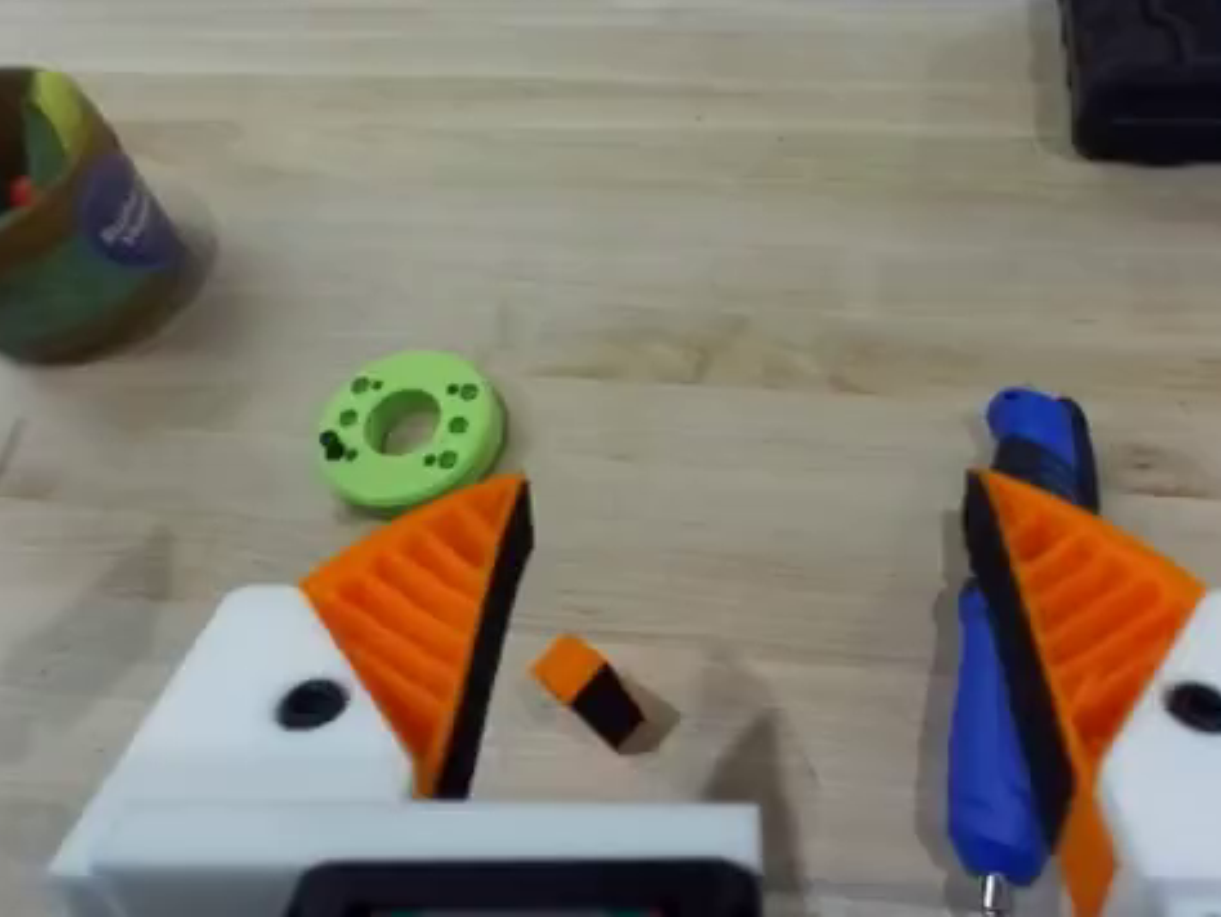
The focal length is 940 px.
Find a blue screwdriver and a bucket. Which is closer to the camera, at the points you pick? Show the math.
Blue screwdriver: at (1034, 418), depth ≈ 41.4 cm
Bucket: at (47, 282), depth ≈ 47.1 cm
Depths: 41.4 < 47.1
Closer: blue screwdriver
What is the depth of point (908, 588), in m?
0.42
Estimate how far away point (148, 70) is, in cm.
64.9
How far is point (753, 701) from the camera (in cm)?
39.9
